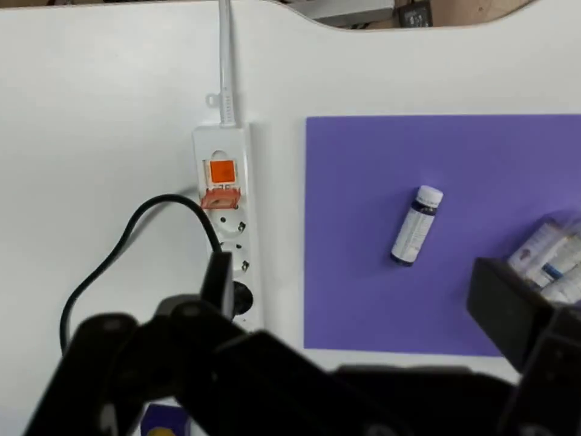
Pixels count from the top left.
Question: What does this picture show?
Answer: A dark gripper is over a white table that holds a white power strip with a black cord plugged in, a small dark vial with a white cap on a purple sheet, and some clear containers at the right edge.

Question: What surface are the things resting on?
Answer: A white tabletop, partly covered by a purple sheet

Question: From this vantage point, how far off is the purple sheet at pixel (354, 181)? Measure in cm.
Answer: I'd say 43 cm.

Question: Less than 30 cm between the lens and the translucent red cover at pixel (221, 198)? (yes/no)
Answer: no

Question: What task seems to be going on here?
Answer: The gripper seems to be handling small items on the table, though the exact task isn't clear.

Question: is pixel (169, 297) nearer to camera compared to the point at pixel (414, 227)
(yes/no)
Answer: no

